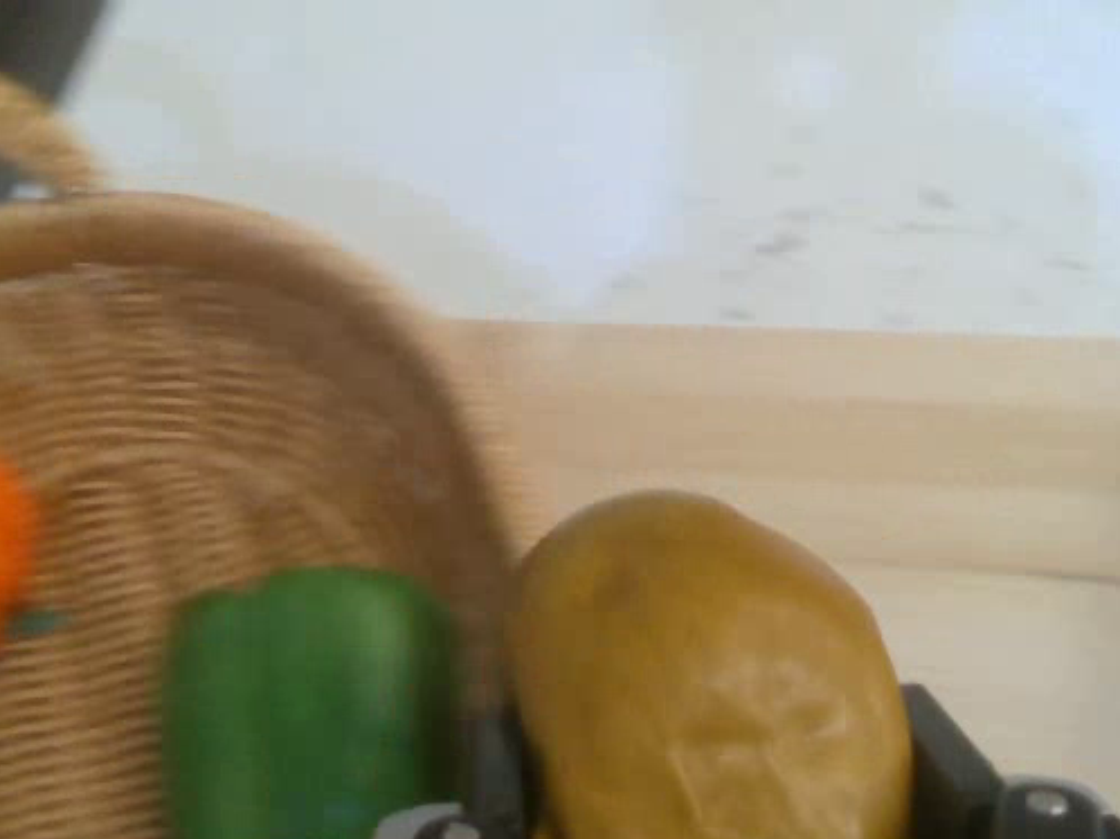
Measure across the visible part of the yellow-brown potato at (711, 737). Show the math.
Actual size ≈ 4.4 cm
Edges: (537, 753), (907, 720)
Size in pixels = √((907 − 537)² + (753 − 720)²) = 371 px
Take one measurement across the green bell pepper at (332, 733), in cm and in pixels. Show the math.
Actual size ≈ 6.8 cm
Edges: (161, 749), (453, 722)
Size in pixels = √((453 − 161)² + (749 − 722)²) = 293 px
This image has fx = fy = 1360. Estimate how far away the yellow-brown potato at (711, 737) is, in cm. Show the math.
Depth = focal length × actual size / size in pixels = 1360 × 4.4 / 371 = 16.1 cm
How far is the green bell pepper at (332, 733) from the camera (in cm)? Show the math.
Depth = focal length × actual size / size in pixels = 1360 × 6.8 / 293 = 31.6 cm
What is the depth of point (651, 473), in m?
0.374
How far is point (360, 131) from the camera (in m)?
0.431
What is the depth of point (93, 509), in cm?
39.0
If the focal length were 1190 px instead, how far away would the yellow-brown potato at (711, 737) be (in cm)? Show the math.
Depth = focal length × actual size / size in pixels = 1190 × 4.4 / 371 = 14.1 cm
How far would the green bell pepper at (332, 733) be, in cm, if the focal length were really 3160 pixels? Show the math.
Depth = focal length × actual size / size in pixels = 3160 × 6.8 / 293 = 73.3 cm
